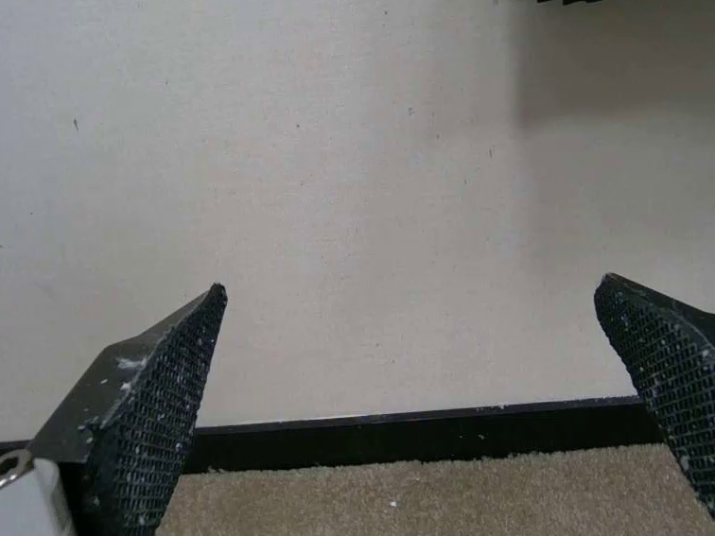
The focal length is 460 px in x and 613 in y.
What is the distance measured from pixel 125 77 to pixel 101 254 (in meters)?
0.155

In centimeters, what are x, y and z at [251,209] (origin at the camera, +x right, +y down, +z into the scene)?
(-11.0, -4.6, 48.2)

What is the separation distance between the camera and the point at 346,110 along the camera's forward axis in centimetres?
44.0

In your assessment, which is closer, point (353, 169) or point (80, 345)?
point (353, 169)

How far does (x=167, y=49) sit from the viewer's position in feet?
1.423

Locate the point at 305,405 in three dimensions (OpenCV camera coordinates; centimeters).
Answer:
(-6.2, 12.5, 56.4)

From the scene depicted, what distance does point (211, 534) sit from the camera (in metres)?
0.540

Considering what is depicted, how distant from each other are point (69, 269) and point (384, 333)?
0.357 meters

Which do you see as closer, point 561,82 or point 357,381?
point 561,82

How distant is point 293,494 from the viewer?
1.854 ft

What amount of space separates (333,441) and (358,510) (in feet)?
0.224

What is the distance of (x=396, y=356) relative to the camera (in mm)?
532

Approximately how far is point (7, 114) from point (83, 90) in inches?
3.39

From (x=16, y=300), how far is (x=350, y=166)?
1.347 ft

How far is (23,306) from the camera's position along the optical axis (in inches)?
21.55

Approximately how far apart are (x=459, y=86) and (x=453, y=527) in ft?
1.154

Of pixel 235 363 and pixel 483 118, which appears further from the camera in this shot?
pixel 235 363

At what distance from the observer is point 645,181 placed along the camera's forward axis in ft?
1.449

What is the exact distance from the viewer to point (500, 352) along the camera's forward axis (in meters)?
0.521

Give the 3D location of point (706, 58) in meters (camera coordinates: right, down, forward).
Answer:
(0.315, -0.142, 0.398)

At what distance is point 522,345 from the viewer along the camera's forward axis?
51.7 cm
